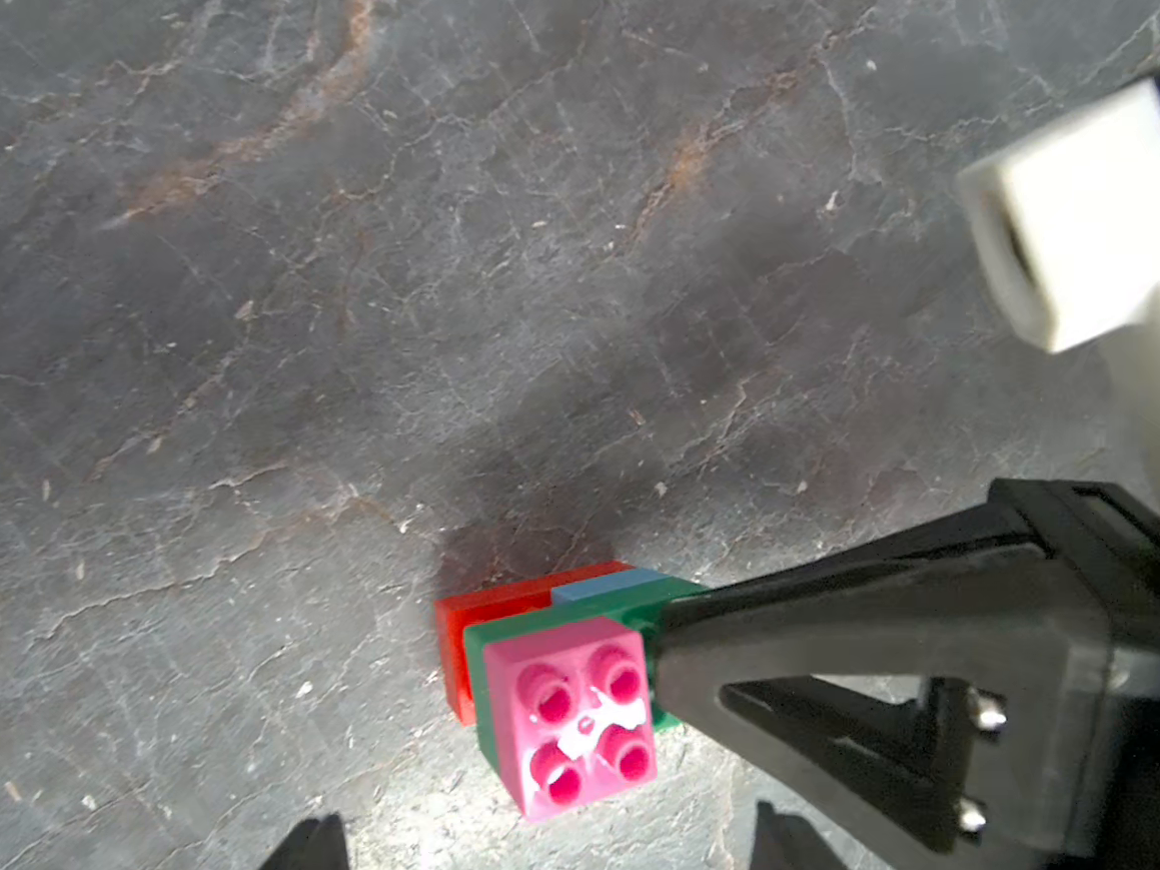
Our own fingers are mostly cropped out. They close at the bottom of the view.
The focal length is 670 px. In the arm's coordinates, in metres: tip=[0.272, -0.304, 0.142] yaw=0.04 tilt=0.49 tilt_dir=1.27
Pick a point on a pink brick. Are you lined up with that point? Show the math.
Pink brick: pixel (565, 675)
Spot straight below the gripper: (493, 722)
Gap right in the image ≈ 0.015 m
Gap up in the image ≈ 0.011 m
Image right, in the arm's axes = (cos(yaw), sin(yaw)) = (cos(0.04), sin(0.04)) = (0.999, 0.040)
Image up, in the arm's axes = (-sin(yaw), cos(yaw)) = (-0.040, 0.999)
Move = gap right × image right + gap up × image up = 0.015 × (0.999, 0.040) + 0.011 × (-0.040, 0.999) = (0.015, 0.012) m
Goal = tip + move = (0.272, -0.304) + (0.015, 0.012) = (0.287, -0.292) m
Distance to move = √(0.015² + 0.012²) = 0.019 m
Lined up (within 0.02 m)? 0.019 < 0.02, so yes
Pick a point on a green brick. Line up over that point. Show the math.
Green brick: pixel (633, 605)
Spot straight below the gripper: (493, 722)
Gap right in the image ≈ 0.038 m
Gap up in the image ≈ 0.022 m
Image right, in the arm's axes = (cos(yaw), sin(yaw)) = (cos(0.04), sin(0.04)) = (0.999, 0.040)
Image up, in the arm's axes = (-sin(yaw), cos(yaw)) = (-0.040, 0.999)
Move = gap right × image right + gap up × image up = 0.038 × (0.999, 0.040) + 0.022 × (-0.040, 0.999) = (0.037, 0.023) m
Goal = tip + move = (0.272, -0.304) + (0.037, 0.023) = (0.309, -0.281) m
Distance to move = √(0.037² + 0.023²) = 0.044 m
Already lined up (within 0.02 m)? 0.044 ≥ 0.02, so no
